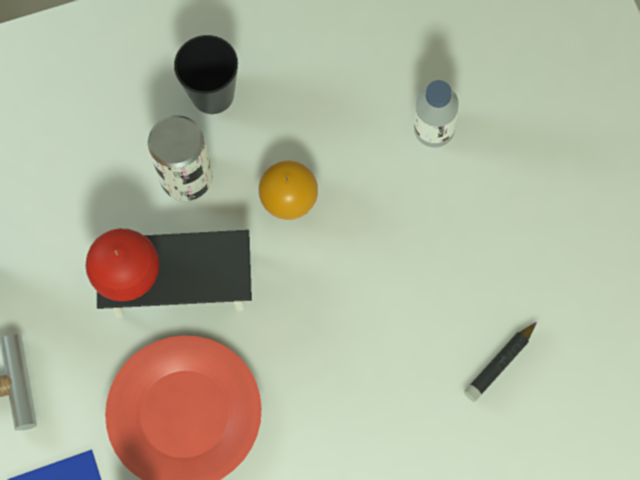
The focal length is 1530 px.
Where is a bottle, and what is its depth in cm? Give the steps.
Position in the image: (436, 114)
Endpoints: (415, 110), (456, 116)
Size in the image = sqrt((456 - 415)**2 + (116 - 110)**2) = 41 px
Actual size ~ 5.0 cm
Depth = focal length * actual size / size in the image = 1530 * 5.0 / 41 = 186.6 cm
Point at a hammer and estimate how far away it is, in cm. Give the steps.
Position in the image: (17, 383)
Endpoints: (6, 336), (22, 430)
Size in the image = sqrt((22 - 6)**2 + (430 - 336)**2) = 95 px
Actual size ~ 11.3 cm
Depth = focal length * actual size / size in the image = 1530 * 11.3 / 95 = 182.0 cm
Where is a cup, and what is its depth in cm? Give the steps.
Position in the image: (207, 72)
Endpoints: (206, 35), (206, 113)
Size in the image = 113 - 35 = 78 px
Actual size ~ 10.0 cm
Depth = focal length * actual size / size in the image = 1530 * 10.0 / 78 = 196.2 cm
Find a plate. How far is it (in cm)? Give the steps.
Position in the image: (183, 410)
Endpoints: (106, 408), (261, 408)
Size in the image = 261 - 106 = 155 px
Actual size ~ 18.1 cm
Depth = focal length * actual size / size in the image = 1530 * 18.1 / 155 = 178.7 cm
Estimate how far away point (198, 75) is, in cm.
191.3
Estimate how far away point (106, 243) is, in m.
1.720
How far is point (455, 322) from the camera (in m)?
1.821
